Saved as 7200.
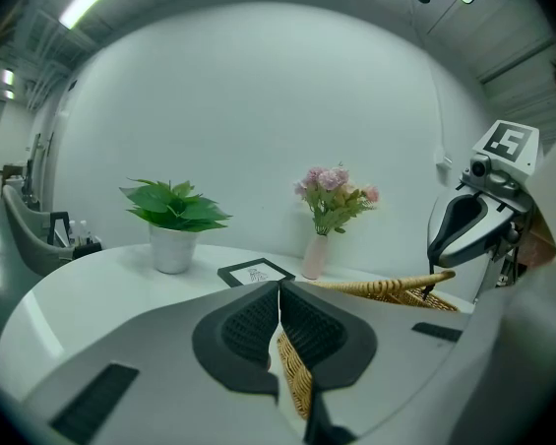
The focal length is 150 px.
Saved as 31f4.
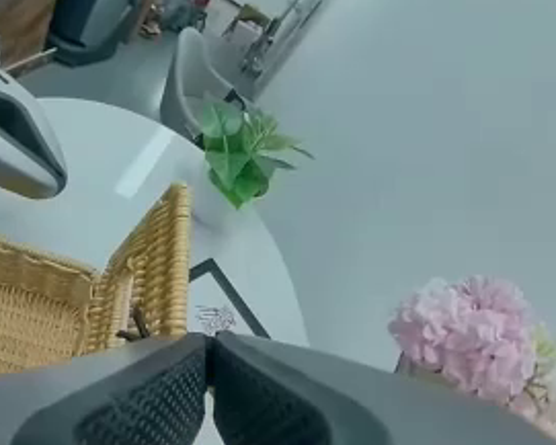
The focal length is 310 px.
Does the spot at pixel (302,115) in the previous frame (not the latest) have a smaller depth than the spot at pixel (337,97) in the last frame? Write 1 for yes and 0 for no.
1

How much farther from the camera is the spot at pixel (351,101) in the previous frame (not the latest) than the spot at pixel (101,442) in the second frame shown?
40.3cm

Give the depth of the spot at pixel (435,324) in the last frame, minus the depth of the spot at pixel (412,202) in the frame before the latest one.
-35.5cm

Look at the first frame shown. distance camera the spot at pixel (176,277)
26.1cm

